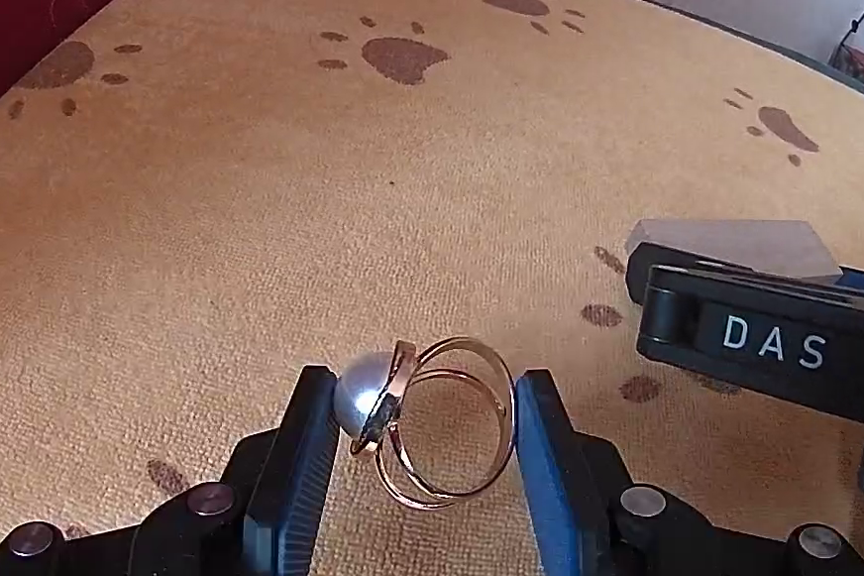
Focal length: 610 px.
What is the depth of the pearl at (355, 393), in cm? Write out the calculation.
Real size ~ 1.6 cm
Edge pixels: (340, 428), (374, 352)
Apparent size = sqrt((374 - 340)**2 + (428 - 352)**2) = 83 px
Depth = focal length * real size / apparent size = 610 * 1.6 / 83 = 11.8 cm
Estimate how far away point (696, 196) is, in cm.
23.7
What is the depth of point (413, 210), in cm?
20.0
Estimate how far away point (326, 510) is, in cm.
12.5
